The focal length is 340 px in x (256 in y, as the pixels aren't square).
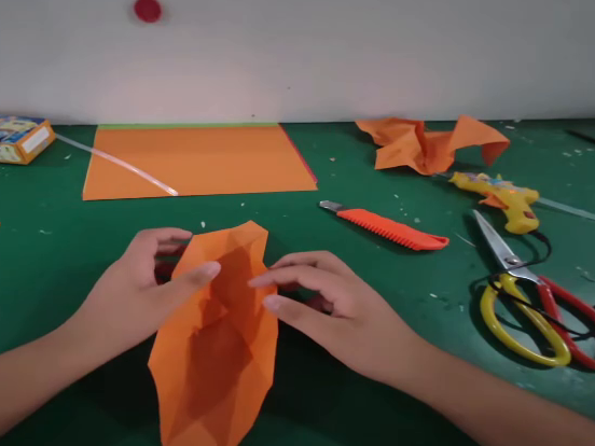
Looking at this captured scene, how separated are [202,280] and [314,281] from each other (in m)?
0.084

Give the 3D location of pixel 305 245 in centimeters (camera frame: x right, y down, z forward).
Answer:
(0.6, 3.4, 38.4)

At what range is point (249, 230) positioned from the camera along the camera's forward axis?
37.6cm

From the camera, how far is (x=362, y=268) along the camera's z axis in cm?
37.8

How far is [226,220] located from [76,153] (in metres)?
0.264

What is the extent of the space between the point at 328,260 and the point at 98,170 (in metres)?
0.336

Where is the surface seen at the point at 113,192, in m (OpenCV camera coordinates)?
(-0.225, -0.050, 0.389)

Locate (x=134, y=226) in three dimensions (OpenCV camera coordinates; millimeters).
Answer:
(-183, 5, 362)

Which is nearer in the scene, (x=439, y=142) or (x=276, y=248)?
(x=276, y=248)

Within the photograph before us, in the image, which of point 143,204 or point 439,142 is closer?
point 143,204

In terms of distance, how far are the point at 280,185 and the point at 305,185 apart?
35mm

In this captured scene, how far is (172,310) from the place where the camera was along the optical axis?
8.95 inches

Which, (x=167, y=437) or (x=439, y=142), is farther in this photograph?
(x=439, y=142)

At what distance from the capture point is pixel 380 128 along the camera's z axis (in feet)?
2.009

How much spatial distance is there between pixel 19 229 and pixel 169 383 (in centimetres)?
26.7

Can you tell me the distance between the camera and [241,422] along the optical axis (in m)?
0.230

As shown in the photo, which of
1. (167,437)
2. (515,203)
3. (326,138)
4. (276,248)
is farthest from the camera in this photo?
(326,138)

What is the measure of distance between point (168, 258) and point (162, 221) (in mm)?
93

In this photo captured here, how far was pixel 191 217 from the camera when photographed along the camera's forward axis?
0.386m

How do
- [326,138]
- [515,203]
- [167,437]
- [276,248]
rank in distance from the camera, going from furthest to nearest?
[326,138] > [515,203] > [276,248] > [167,437]

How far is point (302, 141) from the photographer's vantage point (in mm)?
561

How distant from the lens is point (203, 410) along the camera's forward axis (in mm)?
233

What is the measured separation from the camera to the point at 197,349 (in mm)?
266
